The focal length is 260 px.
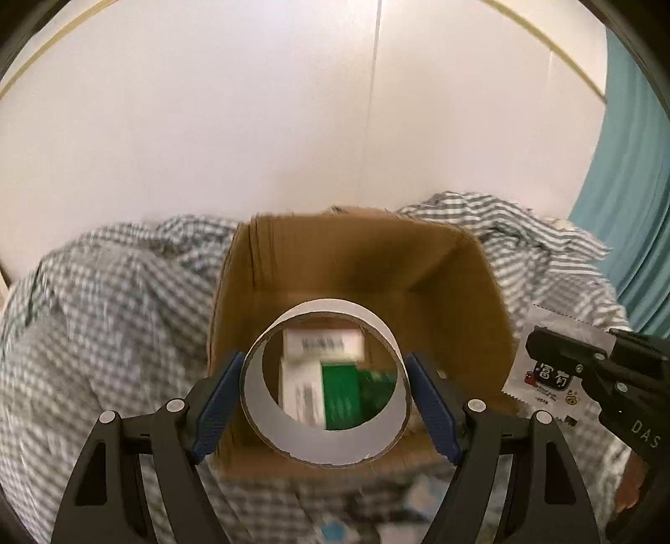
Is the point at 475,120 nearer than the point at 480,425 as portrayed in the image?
No

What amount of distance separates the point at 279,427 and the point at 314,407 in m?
0.090

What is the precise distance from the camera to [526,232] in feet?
1.188

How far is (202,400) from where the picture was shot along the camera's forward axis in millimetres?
76

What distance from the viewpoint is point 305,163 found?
38.1 centimetres

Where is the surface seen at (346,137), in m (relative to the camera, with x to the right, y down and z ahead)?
(0.024, -0.222, 0.343)

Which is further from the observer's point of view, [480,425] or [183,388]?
[183,388]

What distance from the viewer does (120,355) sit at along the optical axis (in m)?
0.234

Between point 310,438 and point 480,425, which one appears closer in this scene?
point 480,425

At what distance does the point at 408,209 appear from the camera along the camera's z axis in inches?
16.81

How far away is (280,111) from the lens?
31.3 centimetres

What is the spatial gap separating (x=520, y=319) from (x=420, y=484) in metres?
0.276

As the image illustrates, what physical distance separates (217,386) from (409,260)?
258 mm

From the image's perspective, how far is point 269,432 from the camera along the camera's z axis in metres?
0.111

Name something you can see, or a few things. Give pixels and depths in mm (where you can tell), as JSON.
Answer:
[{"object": "sachet", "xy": [552, 376]}, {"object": "white tape roll", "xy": [330, 443], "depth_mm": 120}, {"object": "teal curtain", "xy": [628, 209]}, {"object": "open cardboard box", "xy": [456, 293]}]

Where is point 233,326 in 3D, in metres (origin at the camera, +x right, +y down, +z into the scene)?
(-0.089, 0.039, 0.225)

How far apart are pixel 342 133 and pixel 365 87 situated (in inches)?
3.28

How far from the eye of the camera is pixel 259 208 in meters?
0.439
